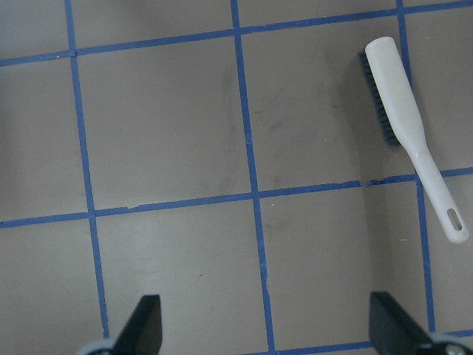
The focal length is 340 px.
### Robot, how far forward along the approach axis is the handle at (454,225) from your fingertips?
25.2 cm from the fingertips.

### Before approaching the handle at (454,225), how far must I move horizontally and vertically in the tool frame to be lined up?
You'd move 24.6 cm to the right and 2.5 cm down.

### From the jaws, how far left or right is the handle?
From here, 24.6 cm to the right.

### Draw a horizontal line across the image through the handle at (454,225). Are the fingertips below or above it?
The fingertips appear below the handle at (454,225) in the image.

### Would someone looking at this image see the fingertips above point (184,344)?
Yes.

